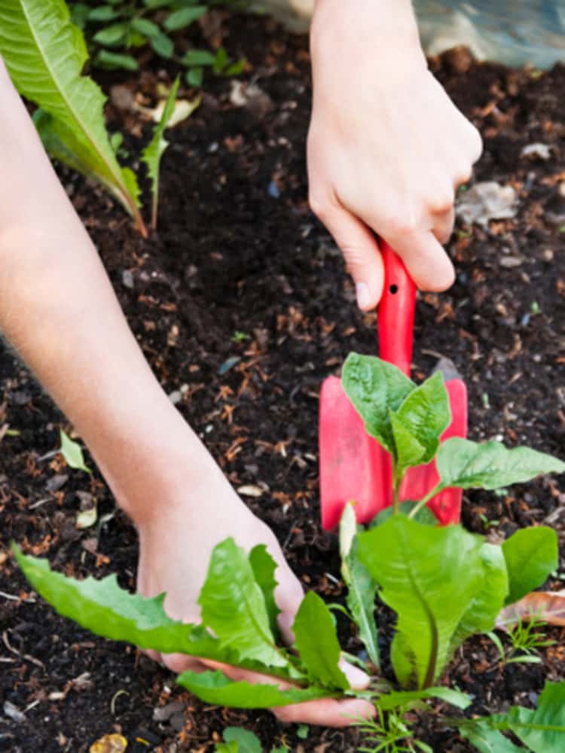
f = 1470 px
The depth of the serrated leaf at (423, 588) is six hundred fifty-one millimetres.
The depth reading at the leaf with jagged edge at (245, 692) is six hundred thirty-eight millimetres.
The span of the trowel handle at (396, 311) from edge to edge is twenty millimetres.
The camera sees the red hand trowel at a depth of eight hundred fifty-six millimetres.
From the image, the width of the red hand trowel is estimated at eighty-six millimetres.
